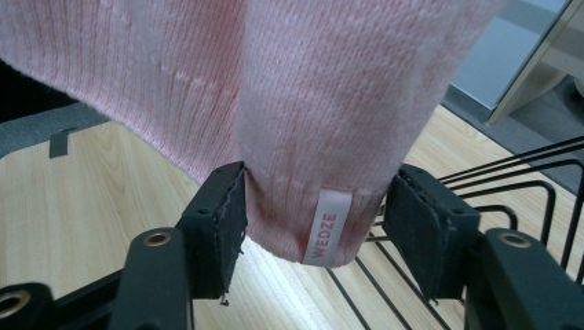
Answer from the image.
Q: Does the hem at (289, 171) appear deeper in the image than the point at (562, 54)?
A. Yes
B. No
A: B
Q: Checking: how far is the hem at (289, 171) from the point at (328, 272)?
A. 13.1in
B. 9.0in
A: B
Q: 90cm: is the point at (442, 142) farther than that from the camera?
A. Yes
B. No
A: B
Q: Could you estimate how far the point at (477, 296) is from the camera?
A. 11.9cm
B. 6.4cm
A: B
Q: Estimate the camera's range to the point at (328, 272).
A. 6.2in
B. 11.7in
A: B
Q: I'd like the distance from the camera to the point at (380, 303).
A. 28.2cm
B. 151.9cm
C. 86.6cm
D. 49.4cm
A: A
